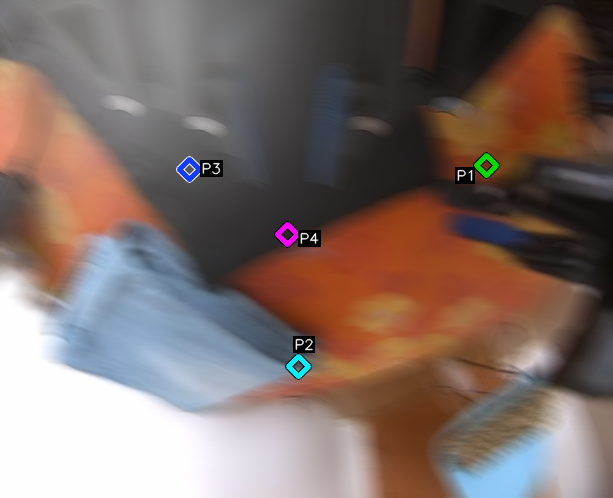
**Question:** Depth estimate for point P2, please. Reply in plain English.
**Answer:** Point P2 appears at a camera distance of 9.6 inches.

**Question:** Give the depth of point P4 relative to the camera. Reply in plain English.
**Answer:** The depth of point P4 is 7.5 inches.

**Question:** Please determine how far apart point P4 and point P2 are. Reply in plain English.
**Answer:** The distance separating point P4 and point P2 is roughly 5.3 inches.

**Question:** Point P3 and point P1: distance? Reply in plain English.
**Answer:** Point P1 lies at a distance from point P3 of about 8.3 inches.

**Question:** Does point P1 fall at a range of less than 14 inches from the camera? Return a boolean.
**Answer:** true

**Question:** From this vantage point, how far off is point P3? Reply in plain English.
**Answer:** From where the picture was taken, point P3 is about 6.0 inches away.

